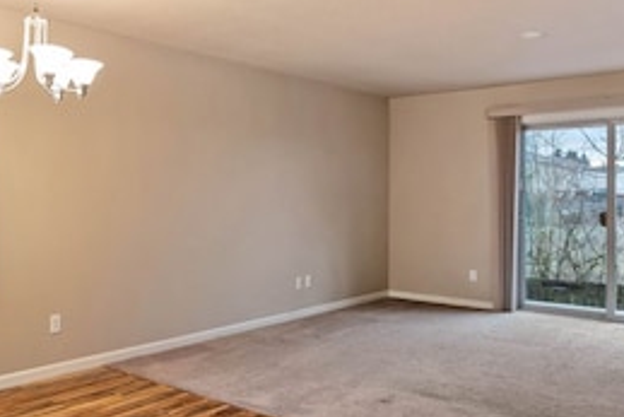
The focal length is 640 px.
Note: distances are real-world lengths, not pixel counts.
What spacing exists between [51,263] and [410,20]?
9.65ft

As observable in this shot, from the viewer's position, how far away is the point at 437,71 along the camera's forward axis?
6.29 meters

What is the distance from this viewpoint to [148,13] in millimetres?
4061

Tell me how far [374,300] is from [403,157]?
1.71 meters

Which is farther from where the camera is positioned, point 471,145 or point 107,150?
point 471,145

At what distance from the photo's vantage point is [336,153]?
6964mm

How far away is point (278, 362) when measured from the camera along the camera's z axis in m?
4.81

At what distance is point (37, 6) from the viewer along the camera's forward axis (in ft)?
12.5

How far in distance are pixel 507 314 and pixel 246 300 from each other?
9.23ft

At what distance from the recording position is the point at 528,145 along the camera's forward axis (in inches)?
292

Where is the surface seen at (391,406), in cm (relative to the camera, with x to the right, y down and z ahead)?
(44, 118, 398)

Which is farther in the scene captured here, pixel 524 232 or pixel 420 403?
pixel 524 232

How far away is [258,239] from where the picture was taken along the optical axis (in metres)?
5.97

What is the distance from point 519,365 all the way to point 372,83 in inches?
126

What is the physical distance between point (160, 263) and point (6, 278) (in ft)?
4.34

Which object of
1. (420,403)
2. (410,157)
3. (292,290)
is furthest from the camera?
(410,157)

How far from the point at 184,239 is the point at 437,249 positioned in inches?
136

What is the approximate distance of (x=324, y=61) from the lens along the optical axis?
5.74m

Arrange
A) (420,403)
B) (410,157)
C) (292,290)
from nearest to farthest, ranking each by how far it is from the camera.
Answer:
(420,403)
(292,290)
(410,157)

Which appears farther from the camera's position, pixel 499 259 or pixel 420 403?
pixel 499 259

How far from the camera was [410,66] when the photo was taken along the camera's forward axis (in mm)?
6040

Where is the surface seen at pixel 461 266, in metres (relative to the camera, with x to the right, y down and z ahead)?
(1.57, 0.64, 7.49)

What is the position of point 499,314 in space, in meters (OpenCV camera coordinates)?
(1.85, 1.09, 7.00)
